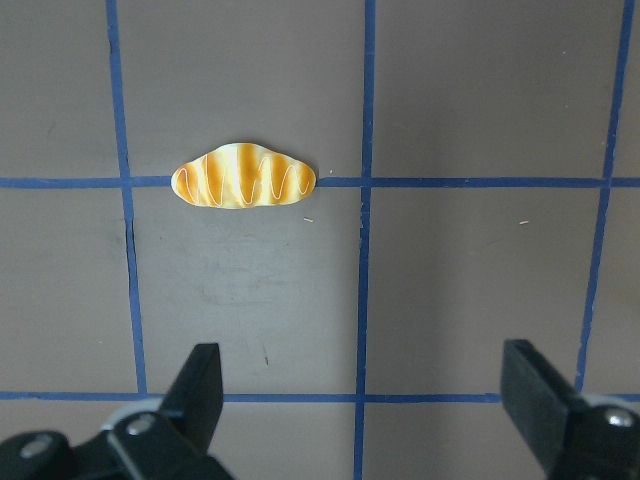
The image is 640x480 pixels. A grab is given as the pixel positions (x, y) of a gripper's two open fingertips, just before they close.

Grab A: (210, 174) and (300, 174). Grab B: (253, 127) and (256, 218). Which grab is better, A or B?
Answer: B

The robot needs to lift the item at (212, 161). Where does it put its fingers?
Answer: [[239, 131], [251, 215]]

